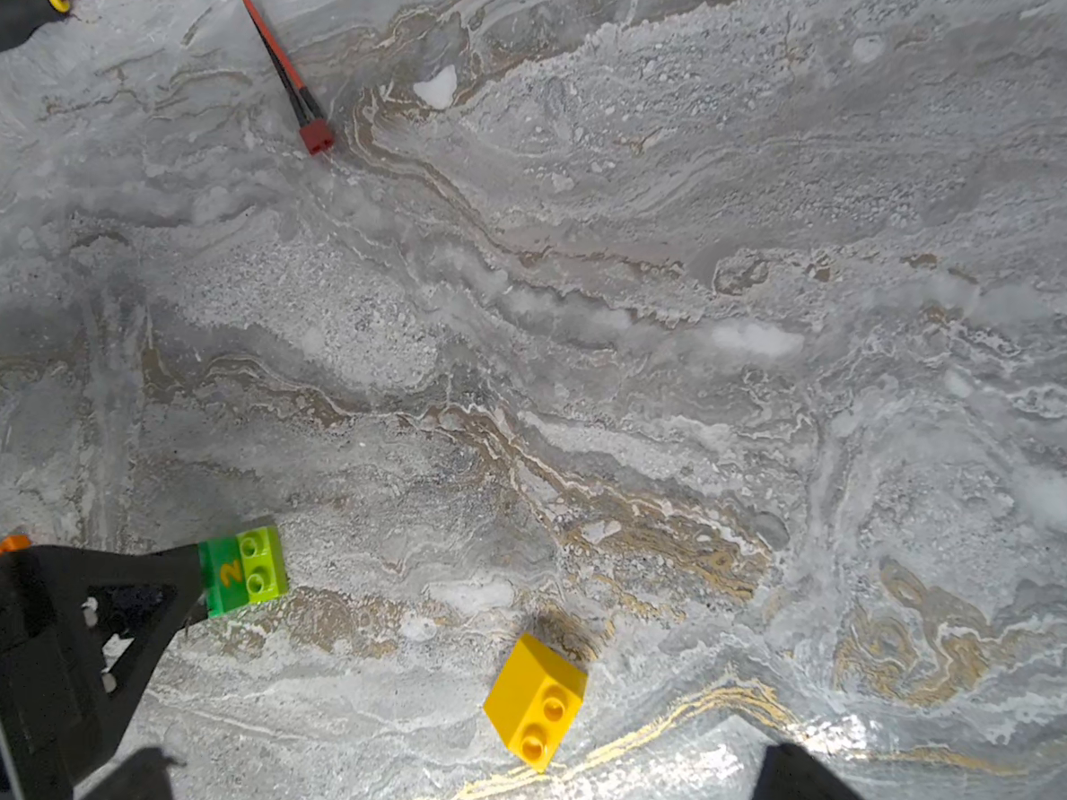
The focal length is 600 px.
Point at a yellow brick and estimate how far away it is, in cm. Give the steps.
Location: (533, 703)
Endpoints: (496, 681), (570, 724)
Apparent span = √((570 - 496)² + (724 - 681)²) = 86 px
Physical span ≈ 3.5 cm
Distance = focal length · physical span / apparent span = 600 · 3.5 / 86 = 24.4 cm
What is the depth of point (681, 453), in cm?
25.0
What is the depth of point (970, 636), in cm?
22.1
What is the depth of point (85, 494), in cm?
32.6
